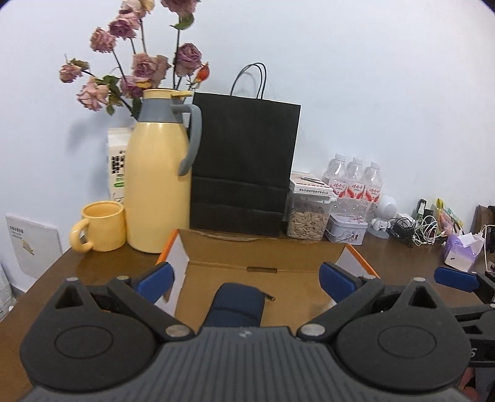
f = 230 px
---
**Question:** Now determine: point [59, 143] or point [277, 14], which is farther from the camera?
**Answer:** Point [59, 143]

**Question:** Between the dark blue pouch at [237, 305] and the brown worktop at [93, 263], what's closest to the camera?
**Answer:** The dark blue pouch

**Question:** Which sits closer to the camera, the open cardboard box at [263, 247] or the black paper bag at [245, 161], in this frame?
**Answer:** The open cardboard box

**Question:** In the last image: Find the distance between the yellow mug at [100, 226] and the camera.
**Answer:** Approx. 38.3 cm

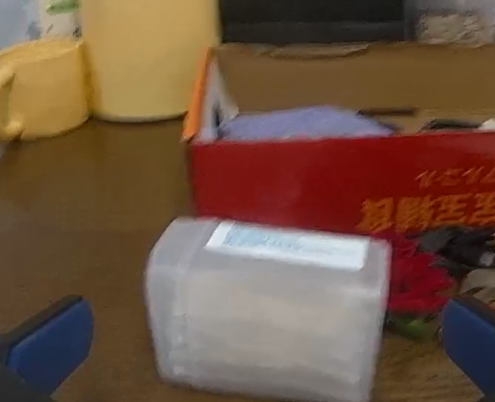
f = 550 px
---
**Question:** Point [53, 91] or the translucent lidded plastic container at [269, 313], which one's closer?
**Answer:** The translucent lidded plastic container at [269, 313]

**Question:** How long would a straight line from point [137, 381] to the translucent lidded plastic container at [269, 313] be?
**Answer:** Approx. 8.0 cm

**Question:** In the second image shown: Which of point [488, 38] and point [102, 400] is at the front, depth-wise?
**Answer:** Point [102, 400]

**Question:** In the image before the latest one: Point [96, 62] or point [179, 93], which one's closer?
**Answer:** Point [179, 93]

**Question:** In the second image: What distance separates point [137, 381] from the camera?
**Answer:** Approx. 22.7 cm

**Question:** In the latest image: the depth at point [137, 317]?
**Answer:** Approx. 26.5 cm

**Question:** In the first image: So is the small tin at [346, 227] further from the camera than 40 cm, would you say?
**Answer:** Yep

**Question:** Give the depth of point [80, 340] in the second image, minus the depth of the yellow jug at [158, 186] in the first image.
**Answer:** -26.3 cm

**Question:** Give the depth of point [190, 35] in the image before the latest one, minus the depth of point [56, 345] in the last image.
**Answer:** 39.6 cm

